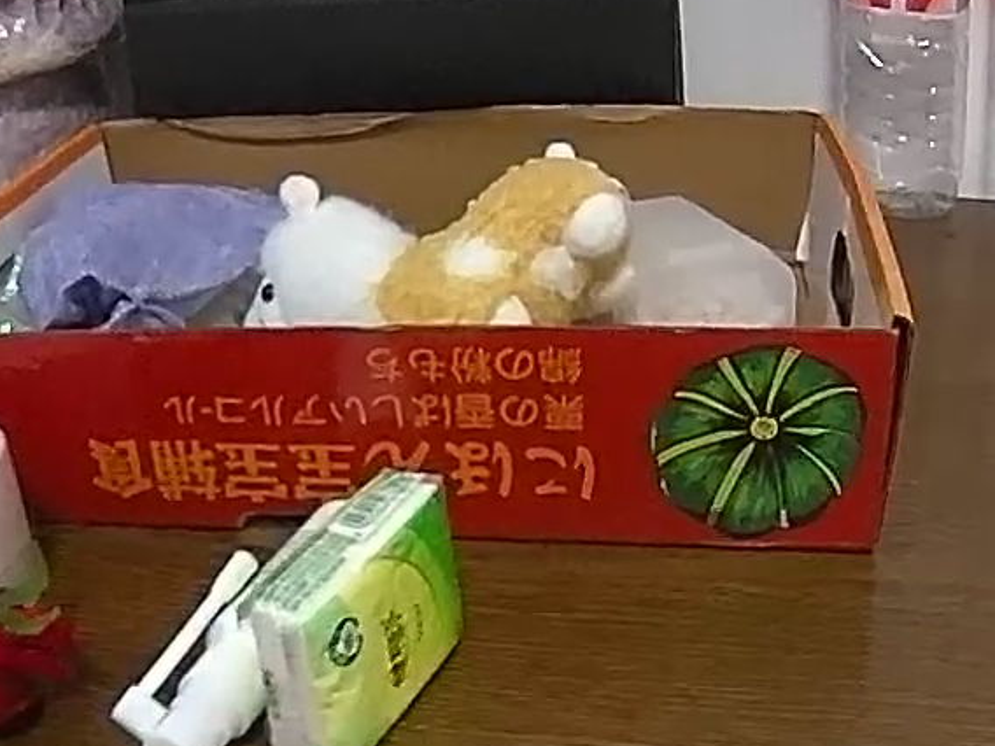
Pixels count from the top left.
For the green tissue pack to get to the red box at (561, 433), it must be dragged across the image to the right.
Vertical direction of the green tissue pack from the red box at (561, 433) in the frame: down
